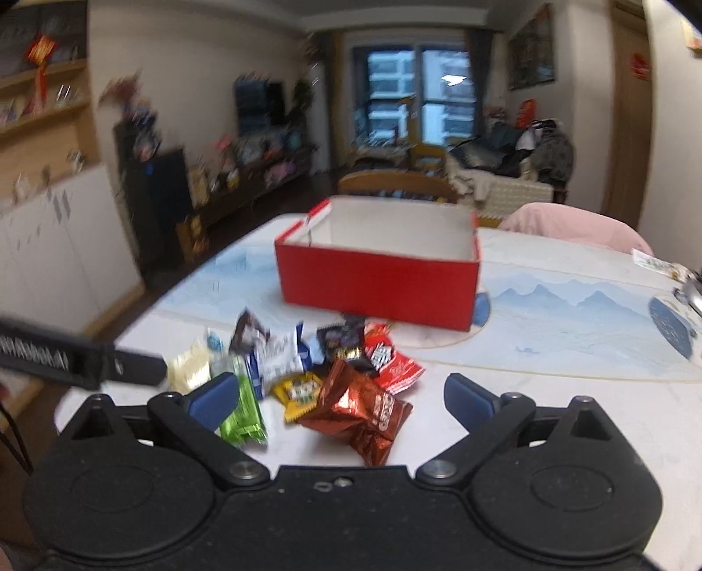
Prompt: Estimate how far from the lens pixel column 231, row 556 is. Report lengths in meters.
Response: ~0.034 meters.

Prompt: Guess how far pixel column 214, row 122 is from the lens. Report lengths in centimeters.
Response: ~286.4 centimeters.

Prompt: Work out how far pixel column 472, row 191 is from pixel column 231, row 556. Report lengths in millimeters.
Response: ~2173 millimeters.

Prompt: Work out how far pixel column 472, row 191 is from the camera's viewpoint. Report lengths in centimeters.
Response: ~190.8 centimeters.

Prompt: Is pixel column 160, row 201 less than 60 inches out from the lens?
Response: No.

